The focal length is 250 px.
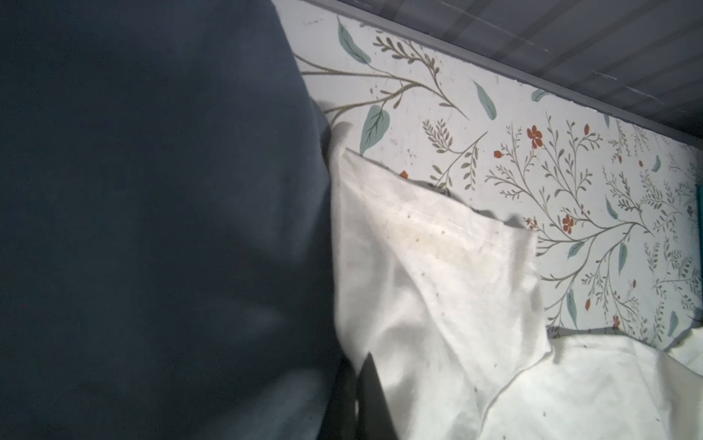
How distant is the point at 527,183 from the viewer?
199 mm

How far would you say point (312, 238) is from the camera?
9.6cm

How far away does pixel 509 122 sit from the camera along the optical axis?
196mm

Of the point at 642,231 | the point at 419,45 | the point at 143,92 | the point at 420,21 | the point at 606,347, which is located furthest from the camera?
the point at 642,231

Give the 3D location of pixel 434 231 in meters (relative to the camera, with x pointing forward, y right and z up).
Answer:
(0.156, 0.051, -0.007)

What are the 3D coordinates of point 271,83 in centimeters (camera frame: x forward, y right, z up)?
(9.1, -2.9, 4.5)

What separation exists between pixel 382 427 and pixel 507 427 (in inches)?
6.40

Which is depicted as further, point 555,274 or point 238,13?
point 555,274

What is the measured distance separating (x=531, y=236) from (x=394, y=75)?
14.5 cm

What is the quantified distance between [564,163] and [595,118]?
2.97 inches

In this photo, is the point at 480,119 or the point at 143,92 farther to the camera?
the point at 480,119

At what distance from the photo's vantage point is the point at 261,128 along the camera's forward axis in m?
0.09

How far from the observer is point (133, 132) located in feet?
0.26

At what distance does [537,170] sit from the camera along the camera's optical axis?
20.5 cm

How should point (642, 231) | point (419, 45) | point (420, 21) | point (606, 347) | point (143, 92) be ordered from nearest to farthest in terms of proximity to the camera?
1. point (143, 92)
2. point (419, 45)
3. point (420, 21)
4. point (606, 347)
5. point (642, 231)

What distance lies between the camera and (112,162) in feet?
0.26

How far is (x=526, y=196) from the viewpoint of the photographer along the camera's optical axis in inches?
7.77

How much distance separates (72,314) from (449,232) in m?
0.17

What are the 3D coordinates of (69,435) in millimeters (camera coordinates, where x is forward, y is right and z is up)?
(72, -79, -57)

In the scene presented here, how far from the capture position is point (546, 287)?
7.78 inches

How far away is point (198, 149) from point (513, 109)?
0.722ft

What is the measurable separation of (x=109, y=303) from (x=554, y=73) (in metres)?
0.36

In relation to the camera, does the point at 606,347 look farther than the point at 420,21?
Yes
